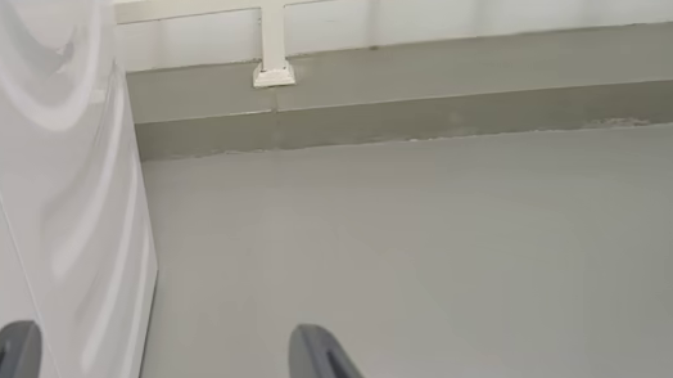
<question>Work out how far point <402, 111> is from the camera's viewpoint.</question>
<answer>Roughly 105.6 cm from the viewpoint.</answer>
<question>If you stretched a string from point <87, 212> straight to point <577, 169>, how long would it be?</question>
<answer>Around 73.0 cm.</answer>
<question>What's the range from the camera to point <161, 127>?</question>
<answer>Its depth is about 101.4 cm.</answer>
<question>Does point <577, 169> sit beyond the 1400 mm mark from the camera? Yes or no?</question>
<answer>No.</answer>
